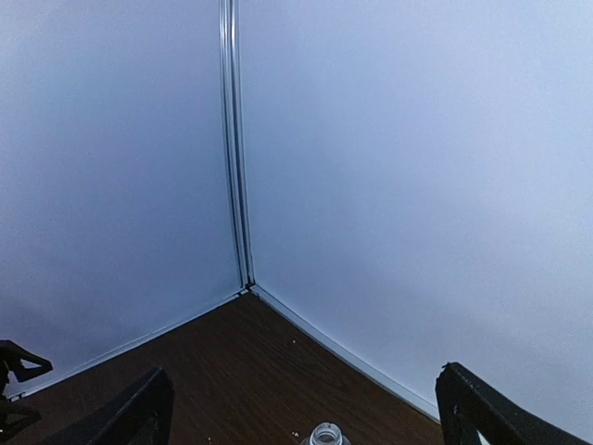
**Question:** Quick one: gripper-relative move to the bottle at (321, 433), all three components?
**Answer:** 1.9 centimeters to the right, then 21.0 centimeters down, then 9.3 centimeters forward

